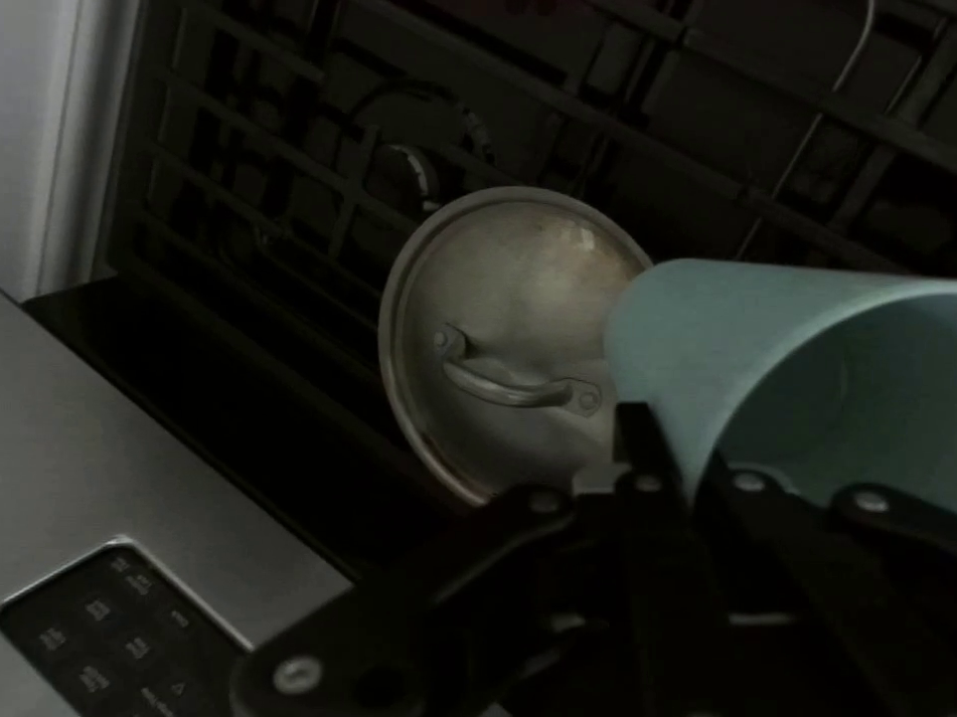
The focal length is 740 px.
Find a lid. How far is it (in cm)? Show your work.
Location: (499, 327)
Opposite edges: (468, 502), (537, 188)
Apparent size = √((537 − 468)² + (502 − 188)²) = 321 px
Actual size ≈ 19.4 cm
Depth = focal length × actual size ÷ apparent size = 740 × 19.4 ÷ 321 = 44.7 cm
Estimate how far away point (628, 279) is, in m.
0.384
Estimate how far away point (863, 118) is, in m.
0.325
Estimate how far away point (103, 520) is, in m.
0.421
